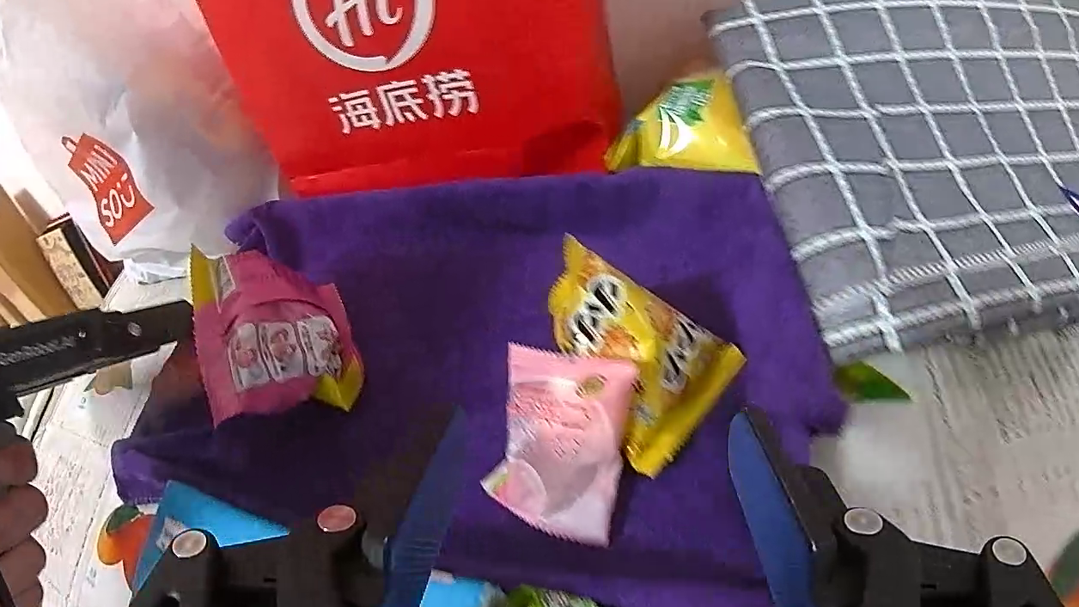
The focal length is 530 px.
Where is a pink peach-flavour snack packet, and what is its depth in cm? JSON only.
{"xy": [557, 474], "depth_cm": 18.2}
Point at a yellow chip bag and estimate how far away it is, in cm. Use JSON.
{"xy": [691, 124], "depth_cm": 28.3}
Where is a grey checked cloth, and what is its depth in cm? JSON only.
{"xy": [959, 155], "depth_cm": 24.1}
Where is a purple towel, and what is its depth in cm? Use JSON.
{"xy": [443, 275], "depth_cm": 28.9}
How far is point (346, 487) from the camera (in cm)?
20.6
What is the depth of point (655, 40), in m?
0.34
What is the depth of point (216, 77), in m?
0.29
